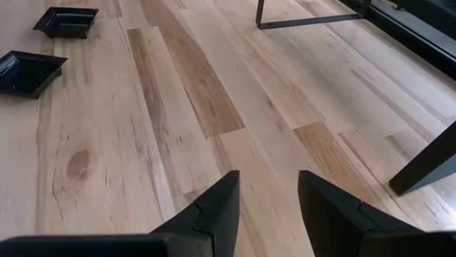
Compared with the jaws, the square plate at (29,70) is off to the left.
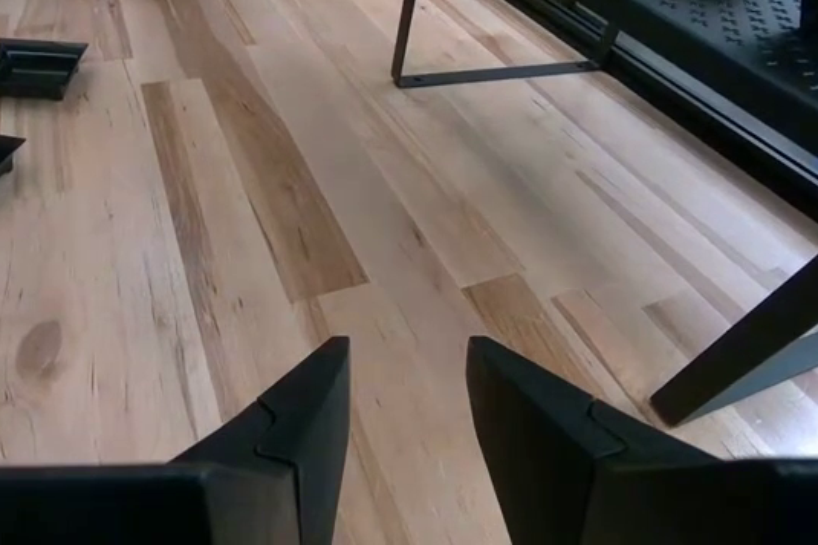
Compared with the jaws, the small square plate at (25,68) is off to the left.
